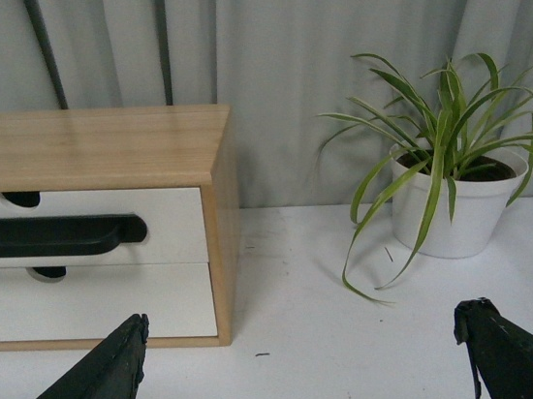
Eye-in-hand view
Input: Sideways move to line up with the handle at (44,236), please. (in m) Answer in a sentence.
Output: Lining my fingers up with the handle at (44,236) takes a sideways move of 0.195 metres left.
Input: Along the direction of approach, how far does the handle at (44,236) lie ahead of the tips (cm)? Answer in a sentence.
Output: The forward distance from the fingertips along the tool axis to the handle at (44,236) is 21.2 centimetres.
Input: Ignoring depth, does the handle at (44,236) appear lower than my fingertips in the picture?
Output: No.
